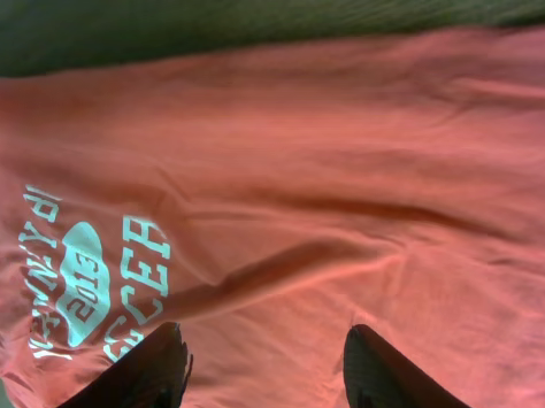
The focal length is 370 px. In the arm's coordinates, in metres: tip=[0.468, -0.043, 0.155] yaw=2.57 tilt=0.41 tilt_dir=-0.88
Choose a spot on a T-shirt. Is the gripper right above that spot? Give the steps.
T-shirt: pixel (273, 194)
Spot straight below the gripper: (361, 189)
Offset right in the image ≈ -0.060 m
Offset up in the image ≈ -0.010 m
Image right, in the arm's axes = (cos(yaw), sin(yaw)) = (cos(2.57), sin(2.57)) = (-0.841, 0.541)
Image up, in the arm's axes = (-sin(yaw), cos(yaw)) = (-0.541, -0.841)
Move = offset right × image right + offset up × image up = -0.060 × (-0.841, 0.541) + (-0.010) × (-0.541, -0.841) = (0.056, -0.024) m
New position = tip + move = (0.468, -0.043) + (0.056, -0.024) = (0.524, -0.067) m
Distance to move = √(0.056² + (-0.024)²) = 0.061 m
Lined up (within 0.02 m)? 0.061 ≥ 0.02, so no
